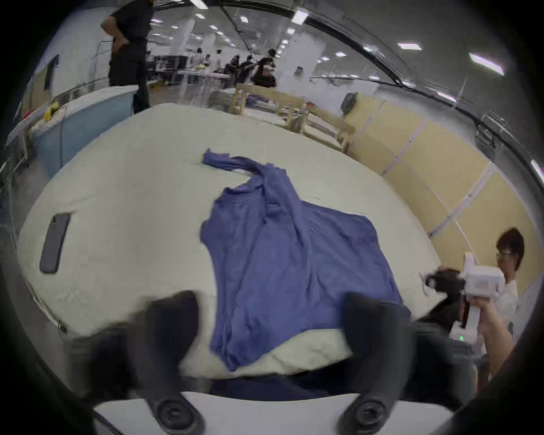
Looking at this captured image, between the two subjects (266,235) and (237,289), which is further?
(266,235)

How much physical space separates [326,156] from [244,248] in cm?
83.1

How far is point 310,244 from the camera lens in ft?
1.238

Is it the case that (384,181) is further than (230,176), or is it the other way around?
(384,181)

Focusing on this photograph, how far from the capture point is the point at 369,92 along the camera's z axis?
2102 mm

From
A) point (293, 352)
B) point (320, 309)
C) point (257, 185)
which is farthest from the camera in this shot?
point (257, 185)

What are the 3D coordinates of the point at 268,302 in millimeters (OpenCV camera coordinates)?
(-6, 143, 251)

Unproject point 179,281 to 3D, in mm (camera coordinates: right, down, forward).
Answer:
(-152, 104, 222)

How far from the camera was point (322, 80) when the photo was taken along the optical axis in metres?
4.755

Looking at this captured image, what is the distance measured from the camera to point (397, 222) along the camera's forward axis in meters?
0.701

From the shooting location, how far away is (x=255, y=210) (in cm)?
38.6

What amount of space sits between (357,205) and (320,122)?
190.9 centimetres

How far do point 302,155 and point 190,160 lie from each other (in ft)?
1.734

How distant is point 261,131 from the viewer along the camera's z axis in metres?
0.807

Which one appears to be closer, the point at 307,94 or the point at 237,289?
the point at 237,289

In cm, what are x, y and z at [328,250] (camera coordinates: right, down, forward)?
(14.0, 8.0, 38.2)

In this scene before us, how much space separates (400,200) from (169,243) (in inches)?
58.12

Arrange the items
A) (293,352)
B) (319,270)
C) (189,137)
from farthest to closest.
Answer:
(189,137) → (319,270) → (293,352)

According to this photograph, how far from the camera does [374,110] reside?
187.6cm

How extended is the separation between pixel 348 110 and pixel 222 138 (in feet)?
10.362

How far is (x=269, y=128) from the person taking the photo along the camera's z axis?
890 mm

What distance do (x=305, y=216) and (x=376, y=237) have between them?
0.296m

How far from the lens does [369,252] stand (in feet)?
1.426
